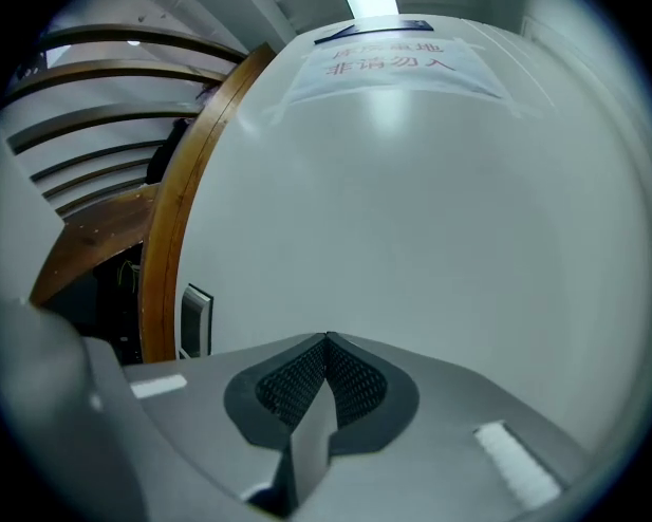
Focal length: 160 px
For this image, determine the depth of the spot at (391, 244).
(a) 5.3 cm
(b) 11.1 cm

b

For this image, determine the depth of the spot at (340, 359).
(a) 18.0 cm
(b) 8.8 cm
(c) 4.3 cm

b

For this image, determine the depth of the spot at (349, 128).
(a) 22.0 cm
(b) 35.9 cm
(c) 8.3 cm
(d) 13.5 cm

d

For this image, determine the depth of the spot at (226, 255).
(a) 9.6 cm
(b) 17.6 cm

b

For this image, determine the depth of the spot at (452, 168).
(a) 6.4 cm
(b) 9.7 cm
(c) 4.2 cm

b

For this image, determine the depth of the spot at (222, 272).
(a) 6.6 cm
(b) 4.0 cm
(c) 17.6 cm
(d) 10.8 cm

c

